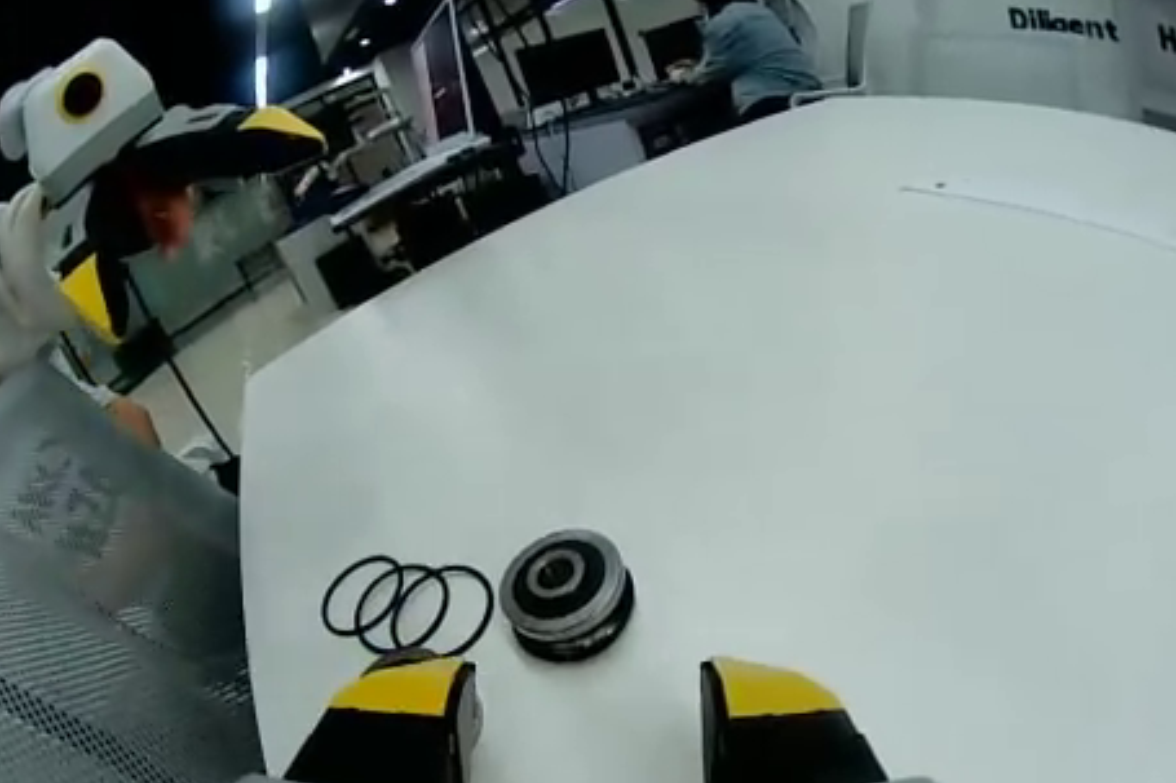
Prompt: For a 2.8 centimeters opening, is the wheel narrow enough? True or false?
Response: False.

Prompt: Let me know the depth of the wheel. Tell me briefly.
Response: Estimated at 15.9 centimeters.

